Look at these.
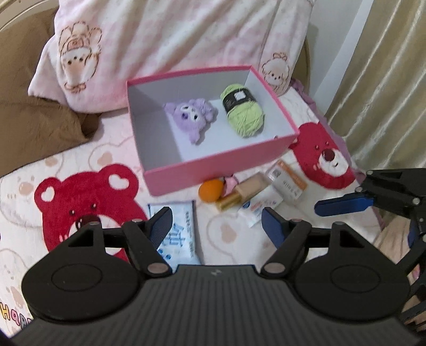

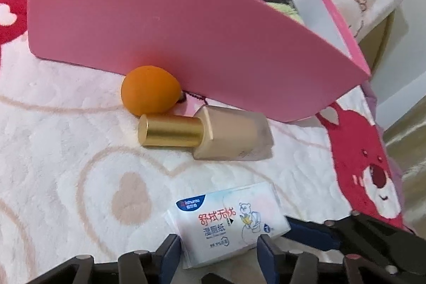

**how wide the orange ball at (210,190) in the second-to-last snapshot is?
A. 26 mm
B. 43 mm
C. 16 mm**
B.

